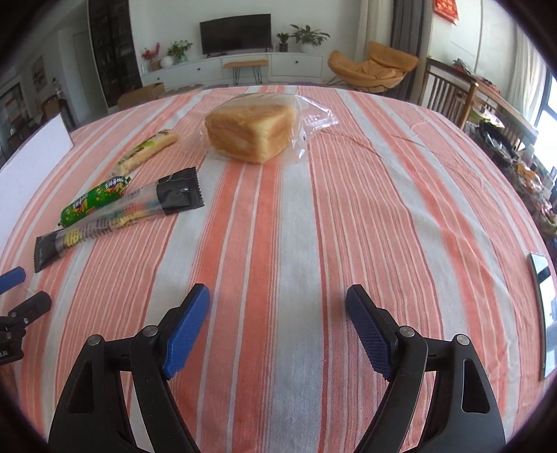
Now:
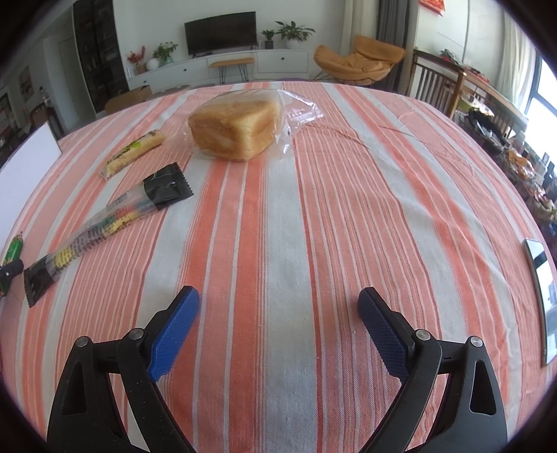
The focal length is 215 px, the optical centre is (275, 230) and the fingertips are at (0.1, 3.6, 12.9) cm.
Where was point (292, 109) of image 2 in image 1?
[309, 115]
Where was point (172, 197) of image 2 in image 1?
[182, 204]
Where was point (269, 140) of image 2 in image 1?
[285, 144]
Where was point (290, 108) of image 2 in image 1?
[306, 114]
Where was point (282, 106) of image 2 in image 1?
[299, 111]
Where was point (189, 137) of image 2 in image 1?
[205, 137]
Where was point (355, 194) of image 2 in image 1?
[367, 202]
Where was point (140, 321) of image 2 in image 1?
[149, 317]
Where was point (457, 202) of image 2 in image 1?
[465, 214]
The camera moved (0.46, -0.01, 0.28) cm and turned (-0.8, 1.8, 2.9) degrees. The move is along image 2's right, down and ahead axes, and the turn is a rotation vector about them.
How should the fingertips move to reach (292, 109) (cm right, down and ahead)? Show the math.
In image 1: (309, 115)
Lens distortion: too large to triangulate
Depth ≈ 18.6 cm
Right of the camera ≈ 1.7 cm
Down from the camera ≈ -11.8 cm
From the fingertips = (right, down, depth) - fingertips = (1.7, -11.8, 18.6) - (0.1, 3.6, 12.9) = (1.6, -15.4, 5.7) cm
Would the fingertips close on that exact spot? no
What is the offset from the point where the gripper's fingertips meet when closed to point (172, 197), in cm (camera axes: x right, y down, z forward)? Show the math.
In image 1: (182, 204)
Lens distortion: small
Corrected for the turn = (182, 204) rotated by (0.8, -1.8, -2.9) degrees = (172, 206)
Shift in y = 206 - 197 = 9 px, too small to triangulate
Depth ≈ 15.6 cm
Right of the camera ≈ -8.2 cm
Down from the camera ≈ -2.7 cm
From the fingertips = (right, down, depth) - fingertips = (-8.2, -2.7, 15.6) - (0.1, 3.6, 12.9) = (-8.3, -6.3, 2.7) cm
Would the fingertips close on that exact spot? no
